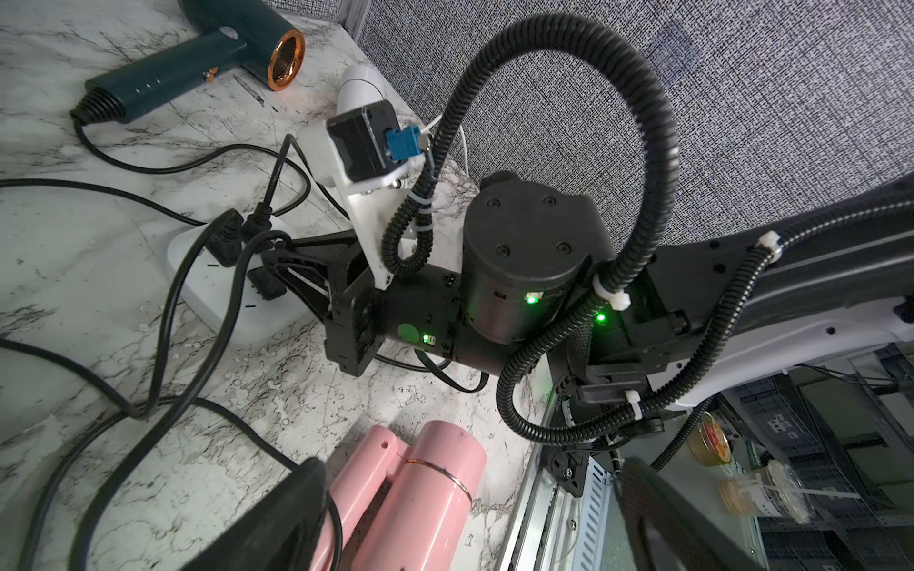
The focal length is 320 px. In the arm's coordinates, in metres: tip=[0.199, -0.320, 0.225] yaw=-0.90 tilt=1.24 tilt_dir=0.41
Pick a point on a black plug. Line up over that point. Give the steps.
Black plug: at (223, 244)
Where the gripper would land: (290, 530)
Error right in the image ≈ -0.112 m
Error up in the image ≈ 0.162 m
Image right, in the arm's axes = (cos(yaw), sin(yaw)) = (cos(-0.90), sin(-0.90)) = (0.622, -0.783)
Image up, in the arm's axes = (-sin(yaw), cos(yaw)) = (0.783, 0.622)
Move = error right × image right + error up × image up = -0.112 × (0.622, -0.783) + 0.162 × (0.783, 0.622) = (0.057, 0.188) m
New position = tip + move = (0.199, -0.320) + (0.057, 0.188) = (0.256, -0.132) m
Length of the move = √(0.057² + 0.188²) = 0.196 m
Lined up to begin with (within 0.02 m)? 0.196 ≥ 0.02, so no
